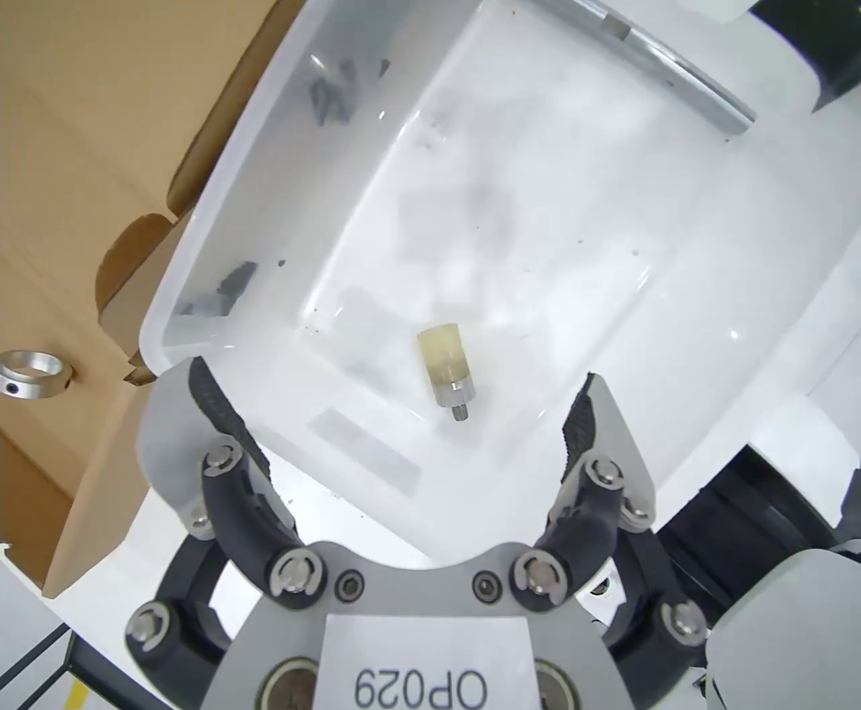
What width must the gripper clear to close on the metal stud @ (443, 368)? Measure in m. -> approximately 0.024m
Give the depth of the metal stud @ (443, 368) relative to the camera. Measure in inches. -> approximately 7.2in
